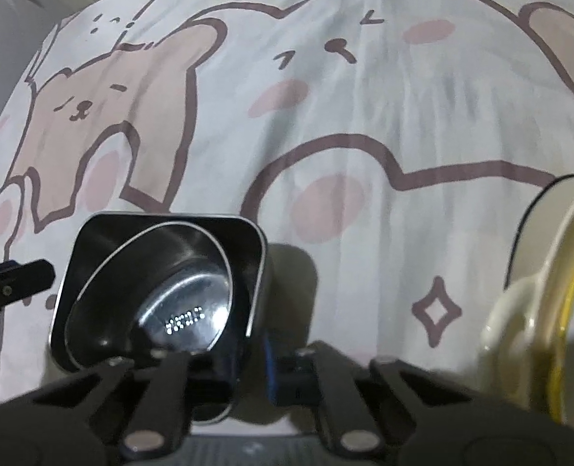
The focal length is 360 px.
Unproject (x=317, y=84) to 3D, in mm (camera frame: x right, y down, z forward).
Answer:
(25, -114, 263)

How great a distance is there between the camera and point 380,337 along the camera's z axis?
0.611 ft

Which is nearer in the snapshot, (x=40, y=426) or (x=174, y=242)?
(x=40, y=426)

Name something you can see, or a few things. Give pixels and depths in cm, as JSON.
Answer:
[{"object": "round steel bowl", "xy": [184, 297], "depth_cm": 19.5}, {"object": "dark square metal tray", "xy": [90, 239], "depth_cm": 19.8}]

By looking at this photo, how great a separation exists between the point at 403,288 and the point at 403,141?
9.6 centimetres

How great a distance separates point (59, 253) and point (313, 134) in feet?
0.791

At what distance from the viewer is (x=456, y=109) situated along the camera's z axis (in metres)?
0.222

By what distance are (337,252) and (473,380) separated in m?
0.107

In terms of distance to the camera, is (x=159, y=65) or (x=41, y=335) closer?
(x=41, y=335)

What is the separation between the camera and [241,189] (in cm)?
24.7

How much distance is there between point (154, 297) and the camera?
199mm

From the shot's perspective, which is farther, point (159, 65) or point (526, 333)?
point (159, 65)

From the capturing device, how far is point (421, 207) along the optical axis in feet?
0.676

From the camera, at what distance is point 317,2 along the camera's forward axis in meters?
0.302

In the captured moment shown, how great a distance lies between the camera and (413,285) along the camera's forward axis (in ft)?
0.629

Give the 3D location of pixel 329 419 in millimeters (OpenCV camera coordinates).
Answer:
(9, 35, 62)

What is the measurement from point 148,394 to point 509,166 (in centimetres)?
22.8

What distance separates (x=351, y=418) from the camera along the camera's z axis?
0.206 feet
